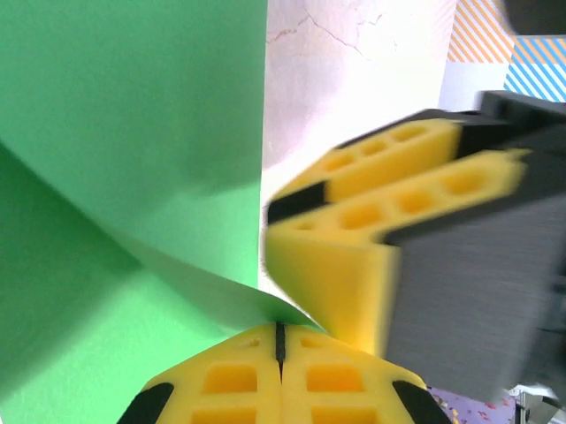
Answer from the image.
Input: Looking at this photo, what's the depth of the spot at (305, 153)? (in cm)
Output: 17.7
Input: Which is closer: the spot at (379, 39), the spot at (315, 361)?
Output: spot at (315, 361)
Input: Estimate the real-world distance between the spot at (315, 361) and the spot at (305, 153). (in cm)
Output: 12.3
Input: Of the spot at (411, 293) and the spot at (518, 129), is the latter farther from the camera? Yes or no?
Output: Yes
